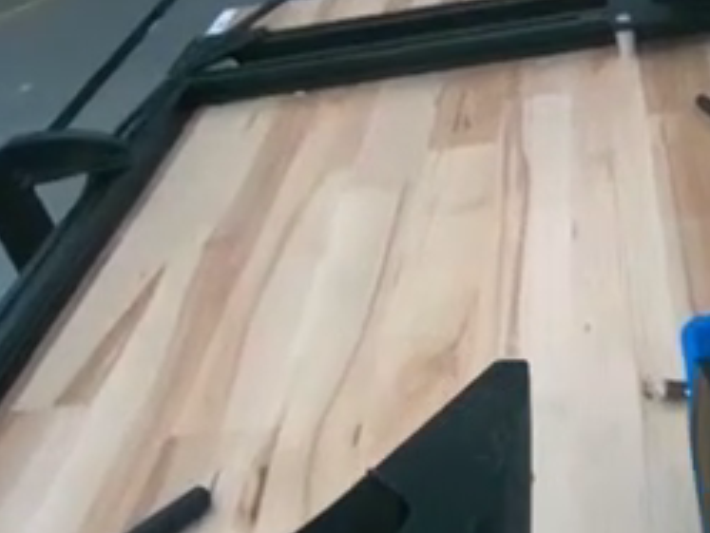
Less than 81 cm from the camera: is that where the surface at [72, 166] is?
Yep
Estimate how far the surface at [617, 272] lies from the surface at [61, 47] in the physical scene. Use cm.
342.6 cm
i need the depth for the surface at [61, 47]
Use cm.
354.6 cm
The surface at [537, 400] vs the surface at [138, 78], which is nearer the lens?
The surface at [537, 400]
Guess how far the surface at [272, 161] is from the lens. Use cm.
59.6 cm
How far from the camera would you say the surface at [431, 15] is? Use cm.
66.9 cm
